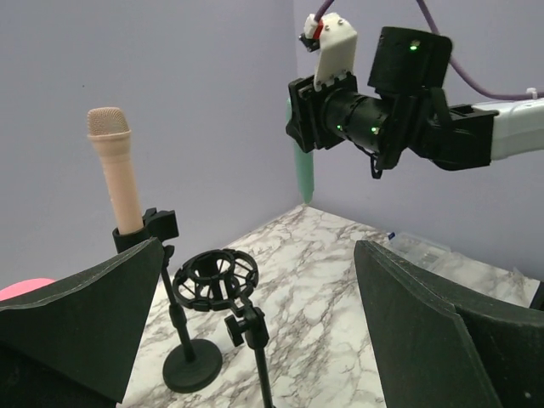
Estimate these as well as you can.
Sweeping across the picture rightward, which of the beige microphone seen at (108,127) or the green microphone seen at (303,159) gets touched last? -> The green microphone.
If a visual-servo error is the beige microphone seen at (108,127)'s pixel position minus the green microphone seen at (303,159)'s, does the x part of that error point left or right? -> Left.
